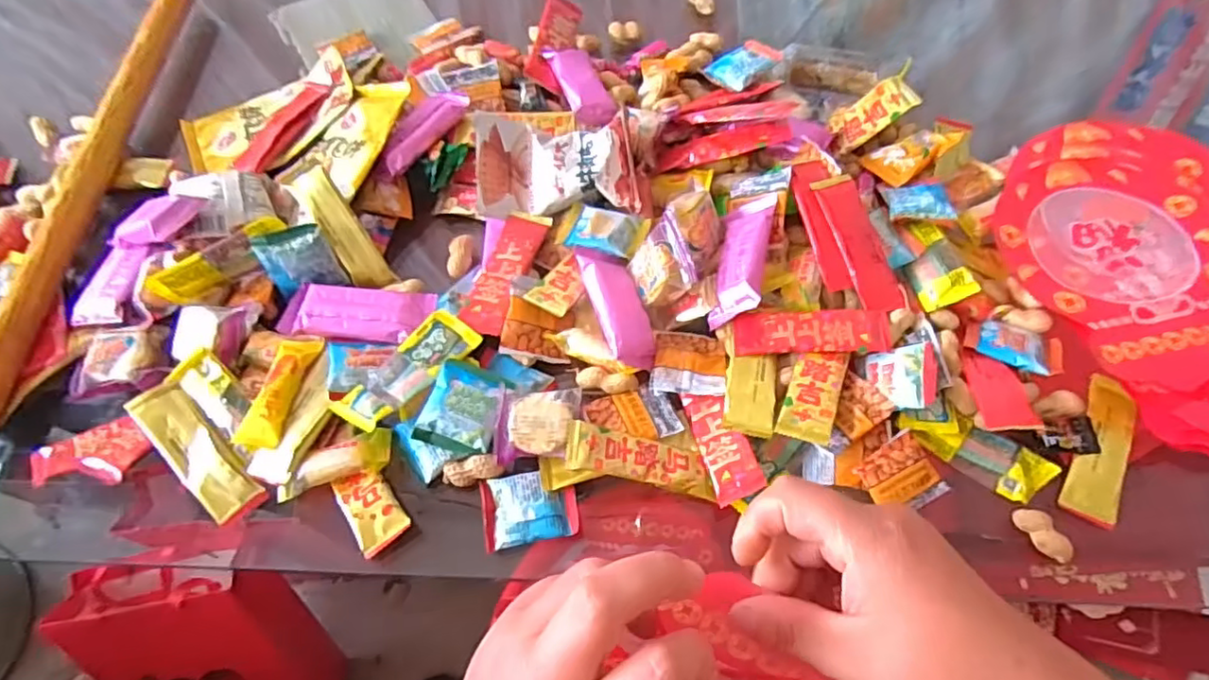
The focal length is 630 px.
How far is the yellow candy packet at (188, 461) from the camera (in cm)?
40.7
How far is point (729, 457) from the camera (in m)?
0.405
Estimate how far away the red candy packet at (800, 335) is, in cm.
42.4
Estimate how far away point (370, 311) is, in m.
0.436
